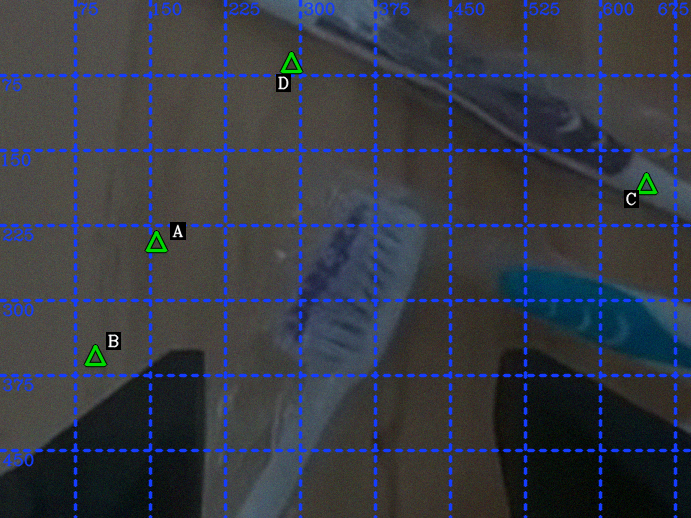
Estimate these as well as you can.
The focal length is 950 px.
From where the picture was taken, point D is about 179 mm away.
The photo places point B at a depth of 163 mm.
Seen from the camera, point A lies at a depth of 169 mm.
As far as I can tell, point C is 172 mm from the camera.
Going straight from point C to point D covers 68 mm.
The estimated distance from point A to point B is 23 mm.
